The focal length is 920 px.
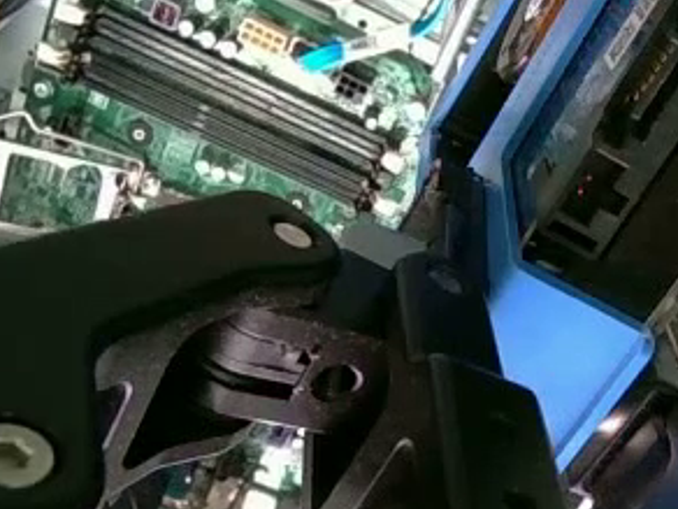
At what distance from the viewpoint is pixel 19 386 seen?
74 millimetres

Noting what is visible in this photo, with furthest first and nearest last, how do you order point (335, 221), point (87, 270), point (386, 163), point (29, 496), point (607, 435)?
point (335, 221) > point (386, 163) > point (607, 435) > point (87, 270) > point (29, 496)

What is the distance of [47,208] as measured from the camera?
449 mm

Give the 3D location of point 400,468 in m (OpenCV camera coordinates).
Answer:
(0.006, 0.022, 0.092)

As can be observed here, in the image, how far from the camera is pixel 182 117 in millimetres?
417

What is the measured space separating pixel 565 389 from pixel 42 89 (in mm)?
342

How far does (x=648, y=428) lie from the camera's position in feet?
0.40

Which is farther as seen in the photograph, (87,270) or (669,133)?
(669,133)

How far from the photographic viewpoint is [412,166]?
16.35 inches

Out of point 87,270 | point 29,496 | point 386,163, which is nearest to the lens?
point 29,496

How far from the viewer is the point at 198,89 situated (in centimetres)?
41.0

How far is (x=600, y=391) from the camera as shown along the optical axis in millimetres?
132

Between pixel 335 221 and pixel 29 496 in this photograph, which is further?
pixel 335 221

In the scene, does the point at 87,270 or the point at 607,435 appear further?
the point at 607,435

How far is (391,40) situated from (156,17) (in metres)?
0.11

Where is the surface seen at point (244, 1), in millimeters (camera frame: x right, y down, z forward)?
(-37, -103, 396)

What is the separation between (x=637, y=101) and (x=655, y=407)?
44 millimetres

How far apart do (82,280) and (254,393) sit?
0.03 m

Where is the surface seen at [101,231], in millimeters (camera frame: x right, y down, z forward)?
(-23, -2, 96)

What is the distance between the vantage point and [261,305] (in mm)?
102

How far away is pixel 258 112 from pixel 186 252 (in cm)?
31.8

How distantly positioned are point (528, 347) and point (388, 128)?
0.28 meters

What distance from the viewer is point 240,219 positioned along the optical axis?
0.11m
